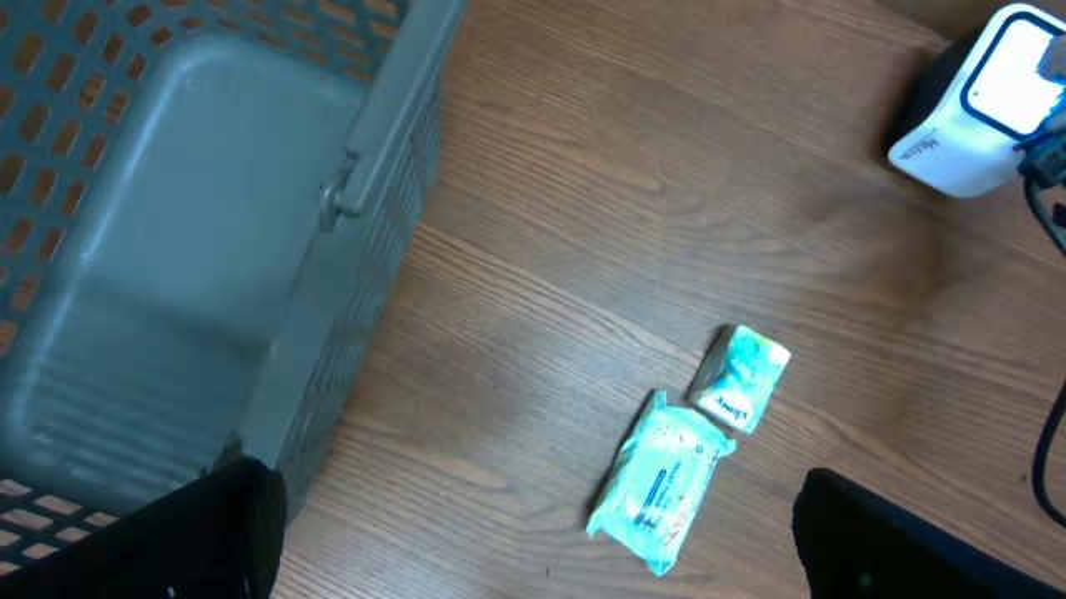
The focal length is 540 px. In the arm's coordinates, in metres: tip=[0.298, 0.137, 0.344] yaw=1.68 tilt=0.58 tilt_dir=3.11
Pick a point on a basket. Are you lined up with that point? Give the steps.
Basket: pixel (220, 123)
Spot straight below the gripper: (495, 393)
Offset right in the picture ~ -0.220 m
Offset up in the picture ~ 0.210 m
Picture right, in the arm's axes = (cos(yaw), sin(yaw)) = (cos(1.68), sin(1.68)) = (-0.109, 0.994)
Picture up, in the arm's axes = (-sin(yaw), cos(yaw)) = (-0.994, -0.109)
Move = offset right * picture right + offset up * picture up = -0.220 * (-0.109, 0.994) + 0.210 * (-0.994, -0.109) = (-0.185, -0.242) m
Target = tip + move = (0.298, 0.137) + (-0.185, -0.242) = (0.113, -0.105) m
Length of the move = sqrt((-0.185)**2 + (-0.242)**2) = 0.305 m
Lined up (within 0.02 m)? 0.305 >= 0.02, so no
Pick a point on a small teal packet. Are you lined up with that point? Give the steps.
Small teal packet: pixel (675, 446)
Spot straight below the gripper: (495, 393)
Offset right in the picture ~ 0.141 m
Offset up in the picture ~ -0.041 m
Picture right, in the arm's axes = (cos(yaw), sin(yaw)) = (cos(1.68), sin(1.68)) = (-0.109, 0.994)
Picture up, in the arm's axes = (-sin(yaw), cos(yaw)) = (-0.994, -0.109)
Move = offset right * picture right + offset up * picture up = 0.141 * (-0.109, 0.994) + (-0.041) * (-0.994, -0.109) = (0.025, 0.145) m
Target = tip + move = (0.298, 0.137) + (0.025, 0.145) = (0.323, 0.282) m
Length of the move = sqrt(0.025**2 + 0.145**2) = 0.147 m
Lined up (within 0.02 m)? 0.147 >= 0.02, so no
